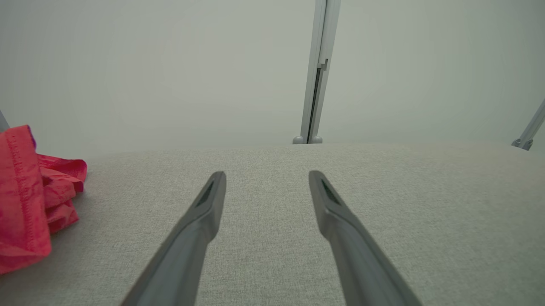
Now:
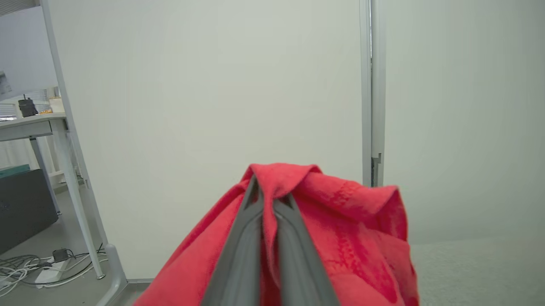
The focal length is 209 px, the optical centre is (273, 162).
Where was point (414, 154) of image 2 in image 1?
[361, 63]
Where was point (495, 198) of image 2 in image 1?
[421, 119]
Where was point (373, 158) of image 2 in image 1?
[319, 64]
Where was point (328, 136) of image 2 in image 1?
[277, 28]
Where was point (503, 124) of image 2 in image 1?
[449, 45]
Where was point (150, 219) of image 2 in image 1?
[65, 112]
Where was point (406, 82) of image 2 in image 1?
out of view
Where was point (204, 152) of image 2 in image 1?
[123, 29]
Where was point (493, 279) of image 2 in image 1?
[395, 163]
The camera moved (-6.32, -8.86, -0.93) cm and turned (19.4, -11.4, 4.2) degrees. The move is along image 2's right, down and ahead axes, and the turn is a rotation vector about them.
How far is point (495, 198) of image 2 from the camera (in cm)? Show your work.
Same point in image 1: (421, 119)
Lens distortion: too large to triangulate
Estimated depth ≈ 69.7 cm
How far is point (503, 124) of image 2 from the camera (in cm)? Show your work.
Same point in image 1: (449, 45)
Lens distortion: too large to triangulate
Estimated depth ≈ 64.4 cm
